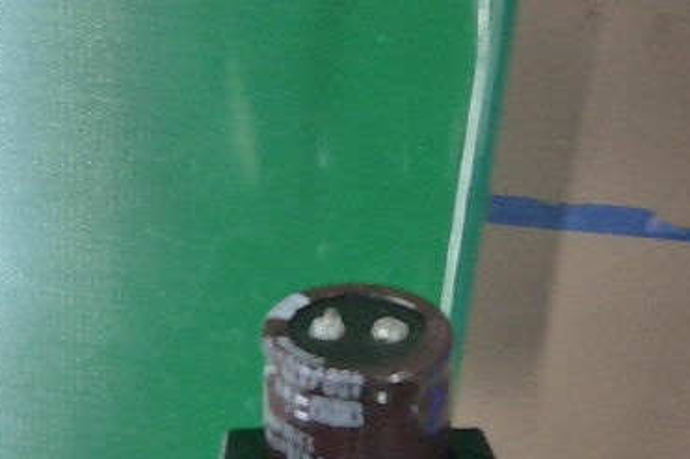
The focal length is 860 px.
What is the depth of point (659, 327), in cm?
28.5
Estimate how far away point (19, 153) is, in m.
0.21
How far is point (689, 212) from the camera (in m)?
0.27
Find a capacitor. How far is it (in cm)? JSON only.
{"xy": [356, 354], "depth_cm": 13.2}
